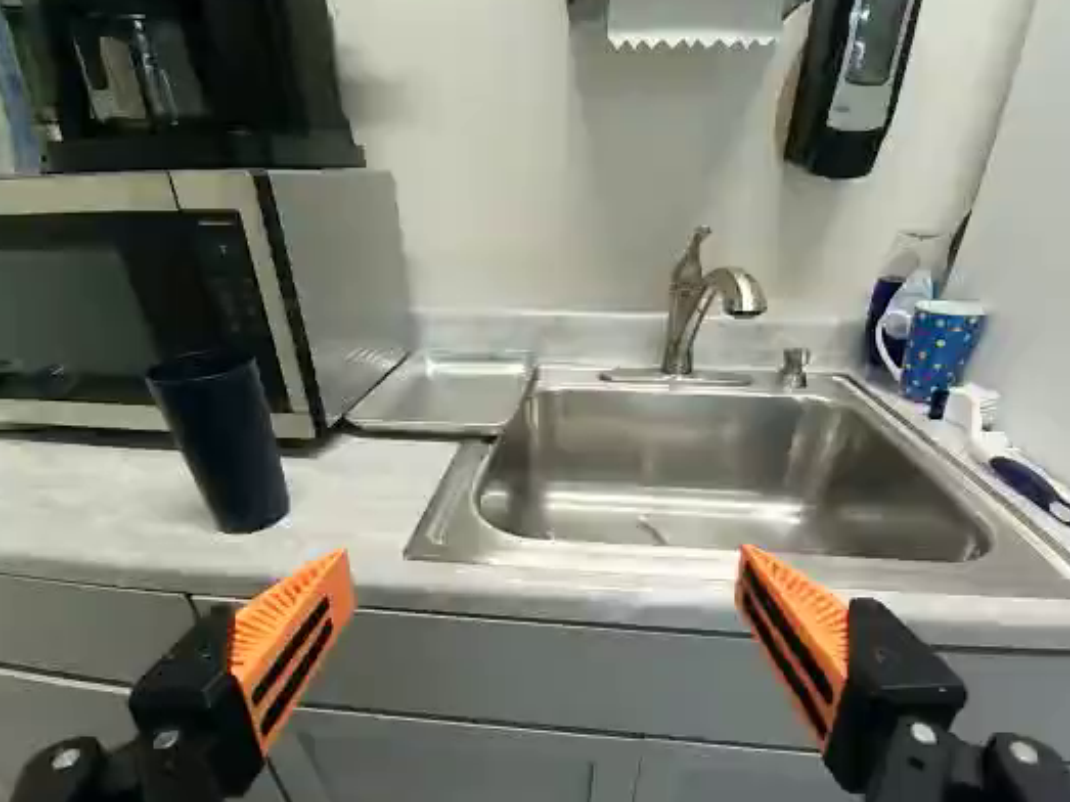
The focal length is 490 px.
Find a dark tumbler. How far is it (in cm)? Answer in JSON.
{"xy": [209, 397], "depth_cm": 41.4}
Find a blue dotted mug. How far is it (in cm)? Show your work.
Pixel: (946, 328)
Edges: (911, 332), (967, 365)
Size in the image = √((967 - 911)² + (365 - 332)²) = 65 px
Physical size ≈ 8.9 cm
Depth = focal length × physical size / size in the image = 490 × 8.9 / 65 = 67.1 cm
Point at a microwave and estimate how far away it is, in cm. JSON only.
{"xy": [52, 287], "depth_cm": 53.5}
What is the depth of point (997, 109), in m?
0.703
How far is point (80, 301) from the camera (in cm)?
54.1
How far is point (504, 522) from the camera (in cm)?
63.7
